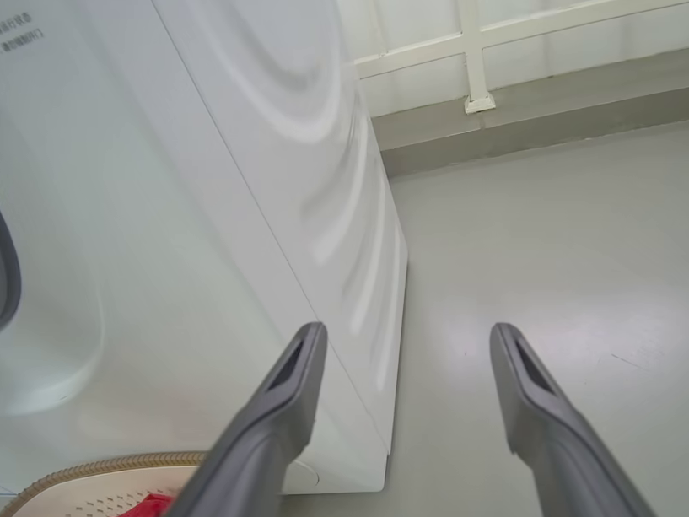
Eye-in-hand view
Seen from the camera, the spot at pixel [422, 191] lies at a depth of 1002 mm.
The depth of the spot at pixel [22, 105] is 208 mm.
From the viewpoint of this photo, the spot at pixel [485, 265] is 719 mm away.
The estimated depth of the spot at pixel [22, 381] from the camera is 402 mm.
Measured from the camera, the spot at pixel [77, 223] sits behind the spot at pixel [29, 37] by 60 mm.
